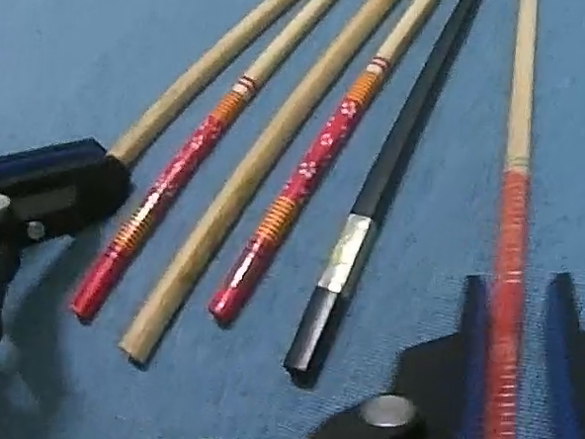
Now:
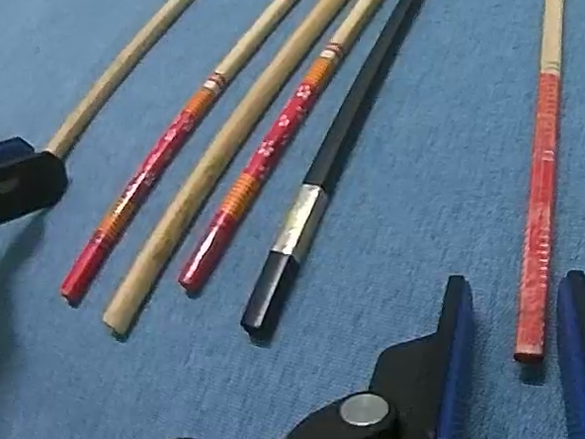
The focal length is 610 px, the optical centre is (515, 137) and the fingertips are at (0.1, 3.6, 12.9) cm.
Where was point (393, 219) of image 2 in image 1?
[445, 262]
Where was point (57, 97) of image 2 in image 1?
[63, 87]
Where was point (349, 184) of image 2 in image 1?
[397, 218]
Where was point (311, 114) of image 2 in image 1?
[355, 134]
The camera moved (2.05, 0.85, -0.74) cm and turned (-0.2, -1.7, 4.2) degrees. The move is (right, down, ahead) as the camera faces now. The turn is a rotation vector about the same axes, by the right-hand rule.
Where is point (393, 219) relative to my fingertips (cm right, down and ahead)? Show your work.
Match in image 1: (445, 262)
Lens distortion: small
Corrected for the turn = (445, 262) rotated by (0.2, 1.7, -4.2) degrees = (473, 264)
Shift in x = 473 - 393 = 80 px
Pixels from centre = 473 - 515 = -42 px
Depth = (focal length × move right - pixels from centre × move ahead) / shift = (610 × 2.05 - (-42) × (-0.74)) / 80 = (1250.5 - 31.08) / 80 = 1219.42 / 80 = 15.2 cm
Right of the camera = (x - centre x) × depth / focal length = (393 - 515) × 15.2 / 610 = -3.0 cm
Down from the camera = (y - centre y) × depth / focal length = (219 - 137) × 15.2 / 610 = 2.0 cm
Offset = (right, down, depth) - fingertips = (-3.0, 2.0, 15.2) - (0.1, 3.6, 12.9) = (-3.1, -1.6, 2.3) cm
Between the fingers? no
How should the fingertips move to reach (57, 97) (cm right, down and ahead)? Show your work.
Match in image 1: (63, 87)
Lens distortion: too large to triangulate
Depth ≈ 20.4 cm
Right of the camera ≈ -19.4 cm
Down from the camera ≈ -1.7 cm
Offset = (right, down, depth) - fingertips = (-19.4, -1.7, 20.4) - (0.1, 3.6, 12.9) = (-19.5, -5.3, 7.5) cm
Between the fingers? no
